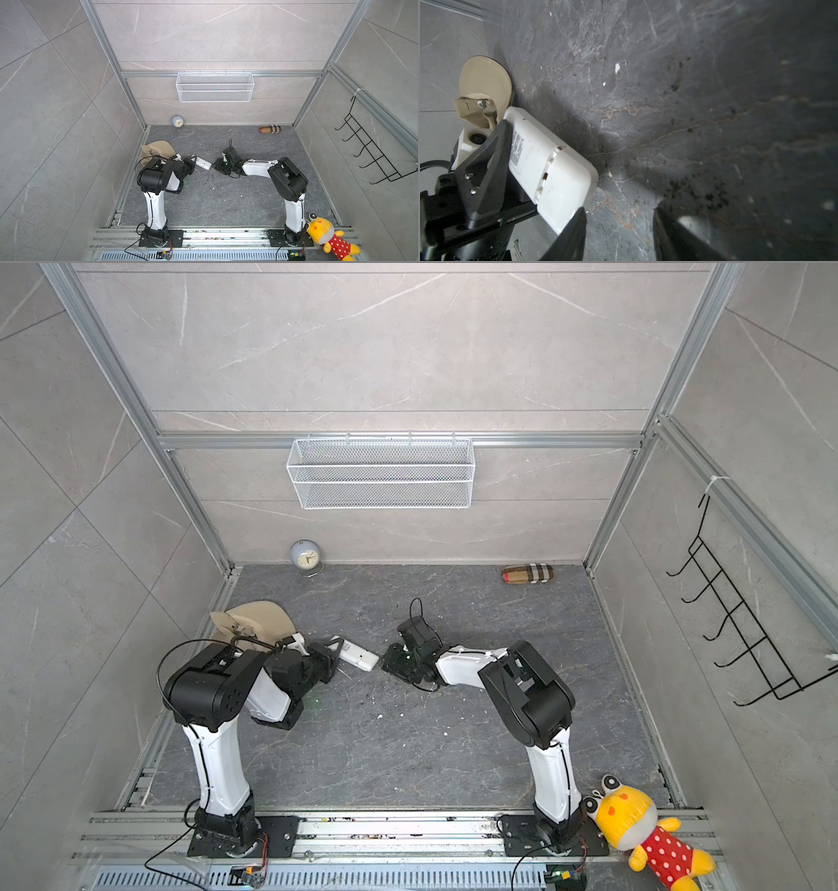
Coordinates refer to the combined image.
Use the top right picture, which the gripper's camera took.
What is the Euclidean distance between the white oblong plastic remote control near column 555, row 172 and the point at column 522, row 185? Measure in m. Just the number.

0.045

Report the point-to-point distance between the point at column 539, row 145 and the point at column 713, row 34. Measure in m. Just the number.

0.134

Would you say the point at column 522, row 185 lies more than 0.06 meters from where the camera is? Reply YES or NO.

YES

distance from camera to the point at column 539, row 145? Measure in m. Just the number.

0.123

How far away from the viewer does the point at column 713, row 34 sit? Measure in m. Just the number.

0.064

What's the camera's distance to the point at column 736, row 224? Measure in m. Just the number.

0.067

